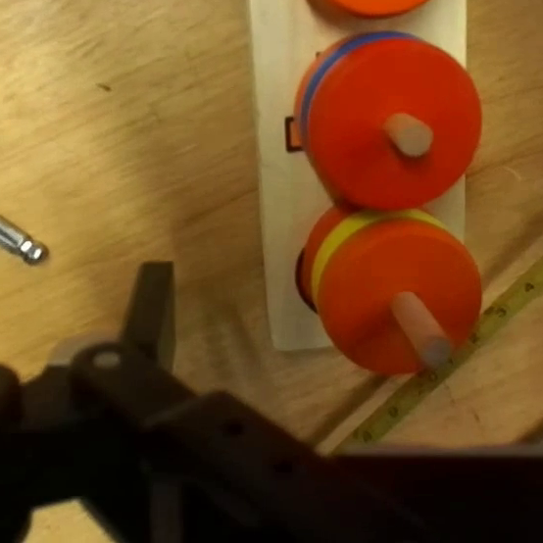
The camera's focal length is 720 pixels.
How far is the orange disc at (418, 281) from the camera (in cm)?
16.3
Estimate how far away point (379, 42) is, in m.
0.148
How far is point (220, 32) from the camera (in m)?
0.193
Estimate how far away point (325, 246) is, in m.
0.171
